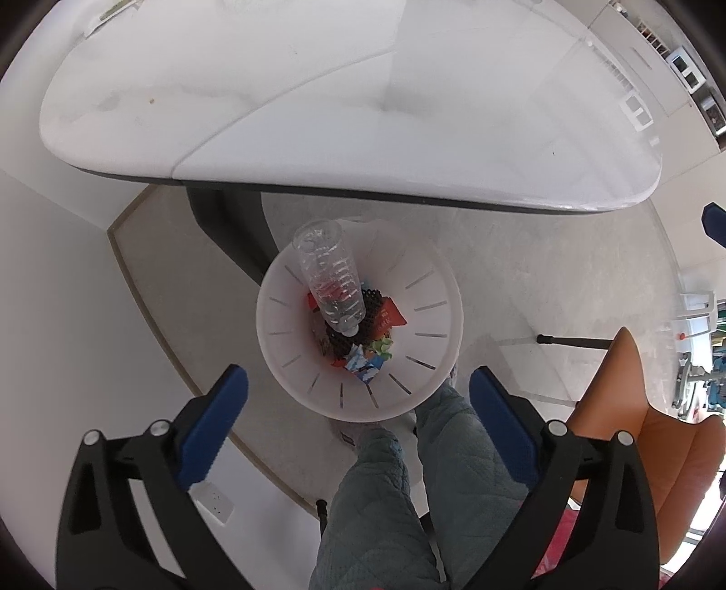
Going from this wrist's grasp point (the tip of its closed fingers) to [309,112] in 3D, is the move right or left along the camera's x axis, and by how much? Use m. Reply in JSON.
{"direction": "left", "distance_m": 0.025}

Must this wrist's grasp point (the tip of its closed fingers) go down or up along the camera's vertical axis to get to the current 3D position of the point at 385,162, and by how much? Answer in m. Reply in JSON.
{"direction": "up", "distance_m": 0.098}

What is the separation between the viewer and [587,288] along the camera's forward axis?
3.259 ft

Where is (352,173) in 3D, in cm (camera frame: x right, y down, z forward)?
(-0.2, -5.8, 12.2)

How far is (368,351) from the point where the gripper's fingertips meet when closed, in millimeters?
339

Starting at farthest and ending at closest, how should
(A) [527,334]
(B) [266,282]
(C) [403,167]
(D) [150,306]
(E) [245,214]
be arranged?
(A) [527,334] > (D) [150,306] > (B) [266,282] > (E) [245,214] > (C) [403,167]

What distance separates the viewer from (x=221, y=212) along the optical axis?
0.240 meters

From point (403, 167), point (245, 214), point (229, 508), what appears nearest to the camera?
point (403, 167)

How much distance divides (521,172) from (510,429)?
13.3 centimetres

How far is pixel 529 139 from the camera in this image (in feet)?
0.439

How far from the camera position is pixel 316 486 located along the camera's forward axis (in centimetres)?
76.9

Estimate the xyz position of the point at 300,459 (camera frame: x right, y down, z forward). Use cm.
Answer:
(-18.2, 51.9, 77.9)

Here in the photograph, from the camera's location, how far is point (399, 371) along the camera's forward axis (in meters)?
0.431

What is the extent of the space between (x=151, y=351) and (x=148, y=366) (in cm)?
7.5

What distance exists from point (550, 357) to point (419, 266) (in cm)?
90.7

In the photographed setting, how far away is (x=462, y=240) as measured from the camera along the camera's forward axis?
0.948 meters

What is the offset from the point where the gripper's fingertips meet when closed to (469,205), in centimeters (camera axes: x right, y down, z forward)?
(6.4, -8.7, 1.4)

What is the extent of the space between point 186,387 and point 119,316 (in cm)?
31.6

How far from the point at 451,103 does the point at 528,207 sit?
78mm

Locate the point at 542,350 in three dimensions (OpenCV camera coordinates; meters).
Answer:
(0.741, 0.213, 0.927)

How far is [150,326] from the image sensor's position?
2.503 ft

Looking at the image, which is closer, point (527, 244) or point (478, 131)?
point (478, 131)

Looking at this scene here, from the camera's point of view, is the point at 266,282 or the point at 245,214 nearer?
the point at 245,214

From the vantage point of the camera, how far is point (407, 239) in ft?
1.311

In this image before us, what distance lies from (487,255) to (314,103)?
3.187ft

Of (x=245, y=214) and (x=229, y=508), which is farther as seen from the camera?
(x=229, y=508)

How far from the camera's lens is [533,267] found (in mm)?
969
